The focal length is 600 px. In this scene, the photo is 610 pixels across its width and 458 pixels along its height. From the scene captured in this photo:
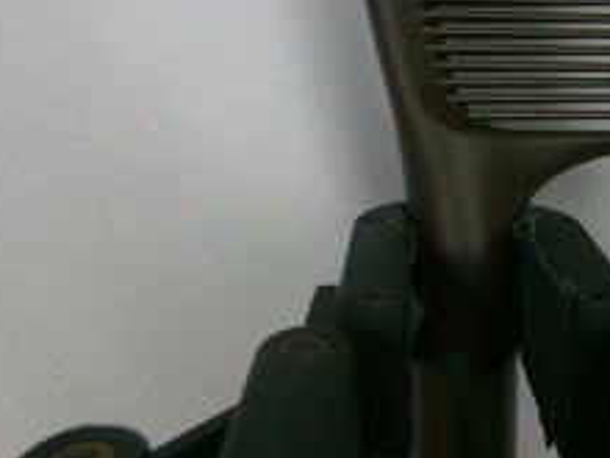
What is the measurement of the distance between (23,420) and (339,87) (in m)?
0.098

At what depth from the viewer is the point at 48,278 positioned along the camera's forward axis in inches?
5.40

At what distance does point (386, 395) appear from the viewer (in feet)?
0.239

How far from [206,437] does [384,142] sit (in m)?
0.073

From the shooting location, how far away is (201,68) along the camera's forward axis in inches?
5.04

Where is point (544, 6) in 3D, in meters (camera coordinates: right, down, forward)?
(0.035, -0.032, 0.083)

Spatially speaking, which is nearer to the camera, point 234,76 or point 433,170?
point 433,170

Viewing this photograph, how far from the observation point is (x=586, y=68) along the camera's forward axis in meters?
0.083

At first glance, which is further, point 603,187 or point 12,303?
point 12,303

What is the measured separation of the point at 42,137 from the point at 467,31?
9.1 centimetres

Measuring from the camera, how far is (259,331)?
0.430 ft

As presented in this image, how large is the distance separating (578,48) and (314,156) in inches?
2.30

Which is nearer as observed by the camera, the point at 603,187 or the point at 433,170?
the point at 433,170

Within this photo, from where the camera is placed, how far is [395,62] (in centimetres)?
8.8

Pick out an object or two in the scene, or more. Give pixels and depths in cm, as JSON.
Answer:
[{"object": "dark comb", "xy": [519, 12], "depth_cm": 8.3}]

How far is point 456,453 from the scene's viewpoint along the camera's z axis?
0.089 m

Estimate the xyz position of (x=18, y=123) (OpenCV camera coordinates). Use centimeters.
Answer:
(-5.8, -2.2, 13.5)

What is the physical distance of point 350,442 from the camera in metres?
0.056
